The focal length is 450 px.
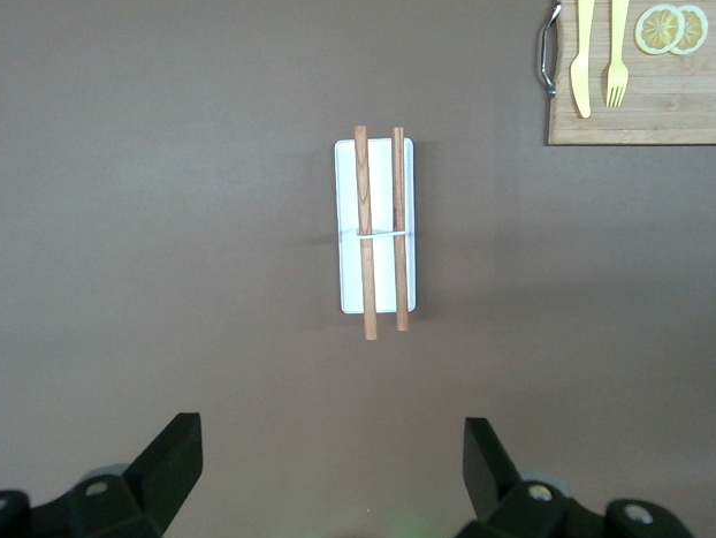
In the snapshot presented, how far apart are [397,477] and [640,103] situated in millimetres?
639

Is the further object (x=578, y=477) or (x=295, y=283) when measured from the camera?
(x=578, y=477)

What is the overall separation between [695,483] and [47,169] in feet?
3.520

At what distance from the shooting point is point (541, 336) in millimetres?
652

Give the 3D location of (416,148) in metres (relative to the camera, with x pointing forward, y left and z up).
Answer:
(0.611, -0.080, 0.165)

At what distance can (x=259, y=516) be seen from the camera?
2.298ft

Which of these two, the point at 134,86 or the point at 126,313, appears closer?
the point at 134,86

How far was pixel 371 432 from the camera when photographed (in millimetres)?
677

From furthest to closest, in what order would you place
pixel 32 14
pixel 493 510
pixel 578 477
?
pixel 578 477
pixel 32 14
pixel 493 510

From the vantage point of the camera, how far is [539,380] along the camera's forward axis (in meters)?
0.663

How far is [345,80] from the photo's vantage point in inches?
23.50

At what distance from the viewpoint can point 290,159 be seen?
0.614m

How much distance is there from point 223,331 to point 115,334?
0.160 m

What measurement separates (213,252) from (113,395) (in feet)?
0.889

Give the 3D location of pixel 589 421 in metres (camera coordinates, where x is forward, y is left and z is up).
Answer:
(0.673, -0.356, -0.233)

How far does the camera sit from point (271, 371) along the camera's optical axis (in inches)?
26.06

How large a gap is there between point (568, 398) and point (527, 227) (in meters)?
0.269

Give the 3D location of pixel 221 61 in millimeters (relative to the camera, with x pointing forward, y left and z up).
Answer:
(593, 181, 275)

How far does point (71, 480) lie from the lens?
69.0 centimetres

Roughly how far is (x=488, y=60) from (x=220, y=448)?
681 millimetres

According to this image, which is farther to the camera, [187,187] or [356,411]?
[356,411]

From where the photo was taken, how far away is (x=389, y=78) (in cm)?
59.7

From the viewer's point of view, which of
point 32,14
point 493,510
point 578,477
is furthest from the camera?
point 578,477
